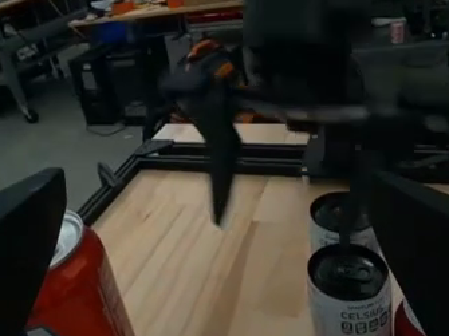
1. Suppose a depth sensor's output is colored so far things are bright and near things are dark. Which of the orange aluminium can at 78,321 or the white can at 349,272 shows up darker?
the orange aluminium can
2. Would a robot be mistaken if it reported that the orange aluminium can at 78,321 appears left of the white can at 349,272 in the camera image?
no
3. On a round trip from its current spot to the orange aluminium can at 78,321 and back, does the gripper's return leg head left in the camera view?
no
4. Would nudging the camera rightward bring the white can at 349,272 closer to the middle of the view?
yes
